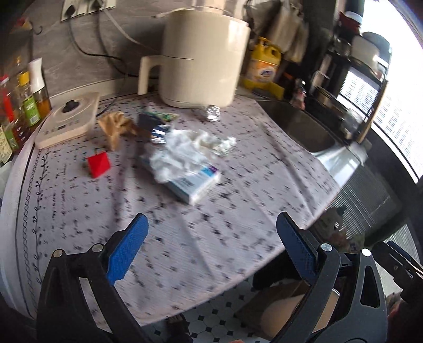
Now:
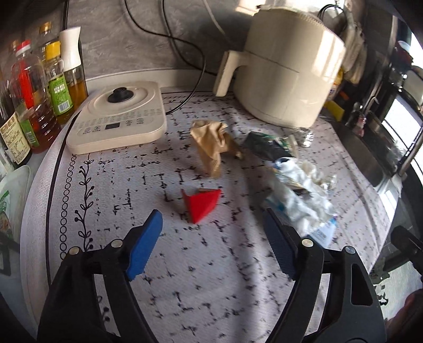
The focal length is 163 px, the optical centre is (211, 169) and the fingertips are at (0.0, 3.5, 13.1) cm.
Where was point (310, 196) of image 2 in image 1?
[178, 150]
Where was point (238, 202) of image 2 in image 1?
[125, 163]
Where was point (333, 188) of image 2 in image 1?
[230, 149]
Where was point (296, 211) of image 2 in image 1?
[158, 162]
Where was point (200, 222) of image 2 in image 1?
[98, 177]
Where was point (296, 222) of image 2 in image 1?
[157, 170]
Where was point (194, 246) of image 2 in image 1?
[91, 192]
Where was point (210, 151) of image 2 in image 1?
[109, 132]
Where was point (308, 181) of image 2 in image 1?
[188, 143]
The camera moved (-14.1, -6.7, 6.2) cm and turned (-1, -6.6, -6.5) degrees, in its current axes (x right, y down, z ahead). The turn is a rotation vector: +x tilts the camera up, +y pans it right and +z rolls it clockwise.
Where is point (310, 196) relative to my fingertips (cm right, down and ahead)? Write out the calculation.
In image 1: (178, 150)
Lens distortion: too large to triangulate
Depth ≈ 17.2 cm
Right of the camera ≈ 12.3 cm
Down from the camera ≈ 3.4 cm
From the fingertips = (right, down, depth) − fingertips = (12.3, 3.4, 17.2) − (0.0, 3.5, 13.1) = (12.3, -0.1, 4.1) cm
Between the fingers? no
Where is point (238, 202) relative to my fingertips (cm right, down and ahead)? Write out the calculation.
In image 1: (125, 163)
Lens distortion: too large to triangulate
Depth ≈ 19.2 cm
Right of the camera ≈ 3.2 cm
Down from the camera ≈ 4.1 cm
From the fingertips = (right, down, depth) − fingertips = (3.2, 4.1, 19.2) − (0.0, 3.5, 13.1) = (3.2, 0.6, 6.1) cm
Between the fingers? no
